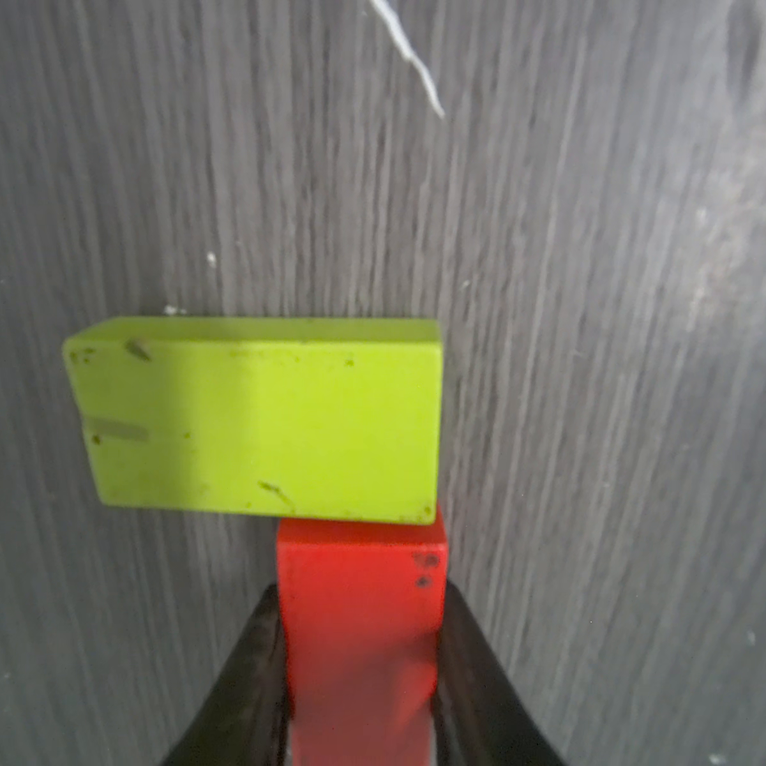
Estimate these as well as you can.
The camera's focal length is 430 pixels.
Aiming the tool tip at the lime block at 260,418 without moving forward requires 0.015m left and 0.051m up.
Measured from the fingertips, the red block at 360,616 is 0.021m away.
